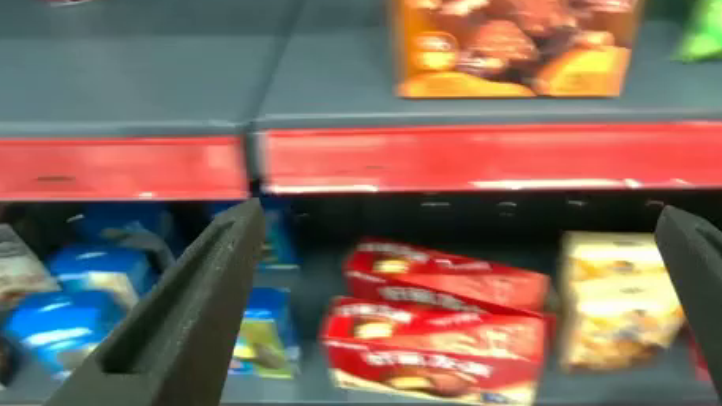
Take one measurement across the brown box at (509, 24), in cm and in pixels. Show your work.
Real span: about 13.9 cm
Edges: (395, 24), (637, 24)
Apparent span = 637 - 395 = 242 px
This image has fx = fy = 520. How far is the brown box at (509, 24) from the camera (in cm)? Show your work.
Depth = focal length * real span / apparent span = 520 * 13.9 / 242 = 29.9 cm
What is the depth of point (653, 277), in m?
0.503
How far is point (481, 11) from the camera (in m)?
0.290
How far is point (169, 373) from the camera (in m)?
0.076
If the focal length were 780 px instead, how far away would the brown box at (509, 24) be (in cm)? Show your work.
Depth = focal length * real span / apparent span = 780 * 13.9 / 242 = 44.8 cm
